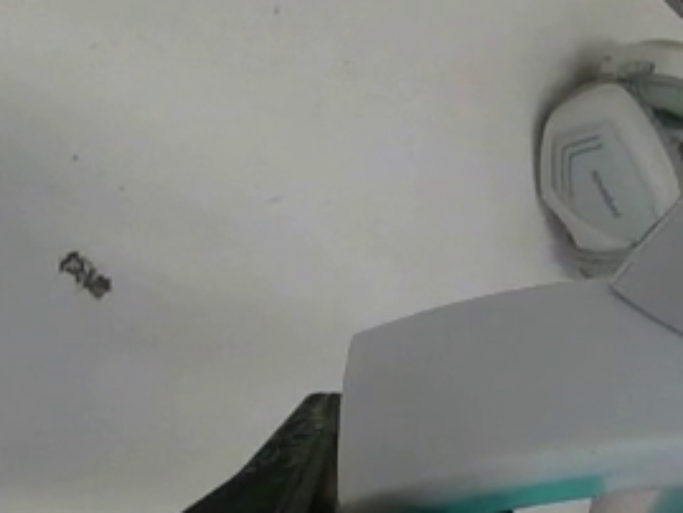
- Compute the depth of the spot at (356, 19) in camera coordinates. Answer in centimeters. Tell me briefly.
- From where the picture was taken, the spot at (356, 19) is about 55.1 cm away.
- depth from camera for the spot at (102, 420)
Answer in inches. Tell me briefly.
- The z-distance from the camera to the spot at (102, 420) is 18.4 in.
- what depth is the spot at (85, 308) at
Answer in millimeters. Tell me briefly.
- Seen from the camera, the spot at (85, 308) lies at a depth of 453 mm.
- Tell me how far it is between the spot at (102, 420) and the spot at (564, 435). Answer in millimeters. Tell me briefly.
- distance from the spot at (102, 420) to the spot at (564, 435) is roughly 402 mm
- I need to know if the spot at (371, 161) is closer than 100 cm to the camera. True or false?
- True.
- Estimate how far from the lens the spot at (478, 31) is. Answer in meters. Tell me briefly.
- The camera is separated from the spot at (478, 31) by 0.633 m.
